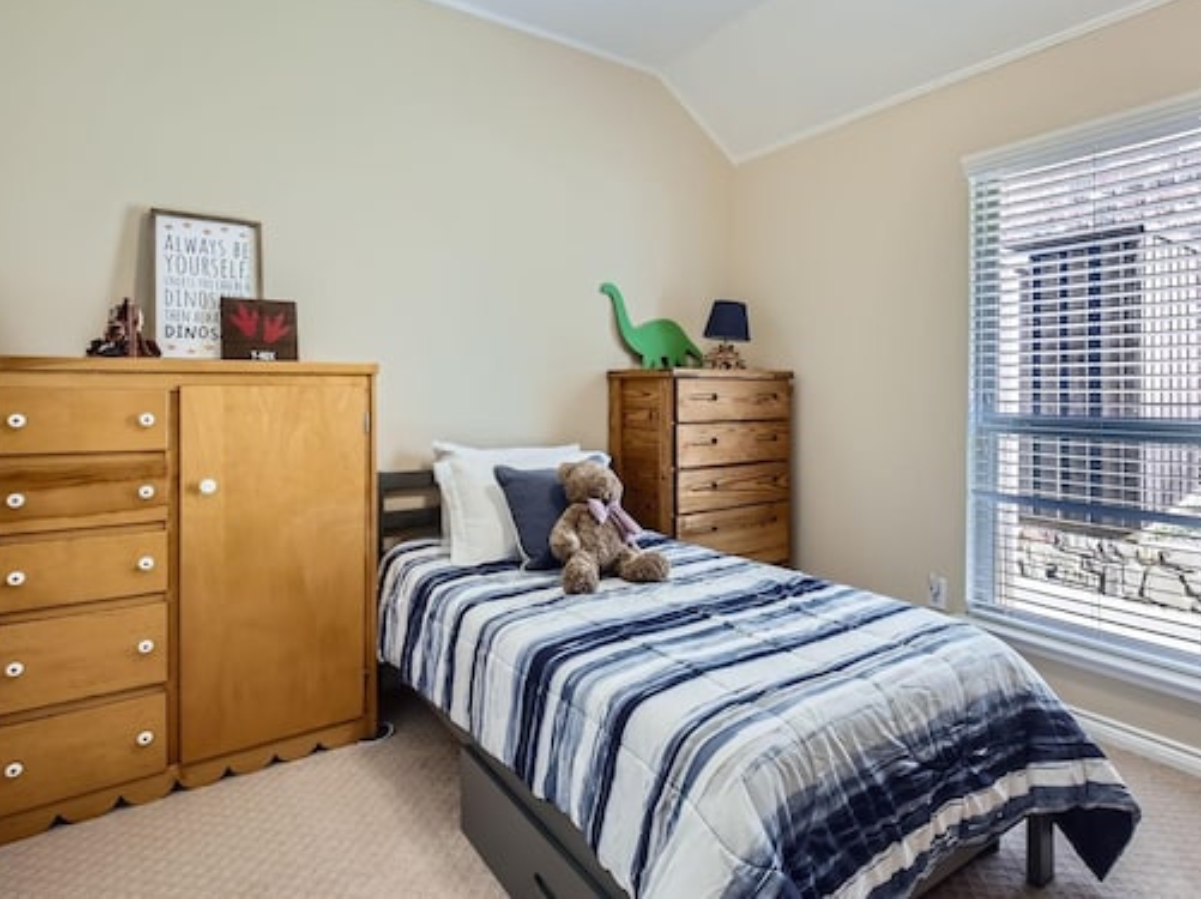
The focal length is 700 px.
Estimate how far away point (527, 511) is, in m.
2.56
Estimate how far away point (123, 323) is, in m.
2.22
